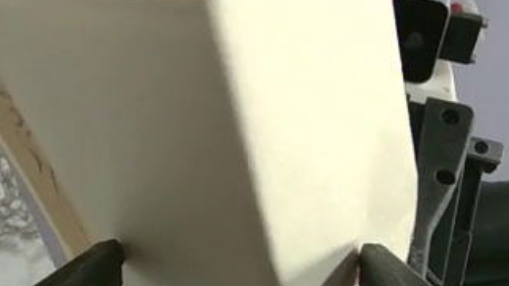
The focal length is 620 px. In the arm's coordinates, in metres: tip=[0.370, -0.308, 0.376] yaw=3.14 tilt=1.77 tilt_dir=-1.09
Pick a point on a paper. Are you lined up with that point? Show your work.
Paper: pixel (207, 92)
Spot straight below the gripper: (239, 256)
Gap right in the image ≈ -0.044 m
Gap up in the image ≈ -0.031 m, ignoring height (the point only appears above the landing spot because of the viewpoint)
Image right, in the arm's axes = (cos(yaw), sin(yaw)) = (cos(3.14), sin(3.14)) = (-1.000, 0.002)
Image up, in the arm's axes = (-sin(yaw), cos(yaw)) = (-0.002, -1.000)
Move = gap right × image right + gap up × image up = -0.044 × (-1.000, 0.002) + (-0.031) × (-0.002, -1.000) = (0.044, 0.031) m
Target = tip + move = (0.370, -0.308) + (0.044, 0.031) = (0.414, -0.277) m
Distance to move = √(0.044² + 0.031²) = 0.054 m
Lined up (within 0.02 m)? 0.054 ≥ 0.02, so no
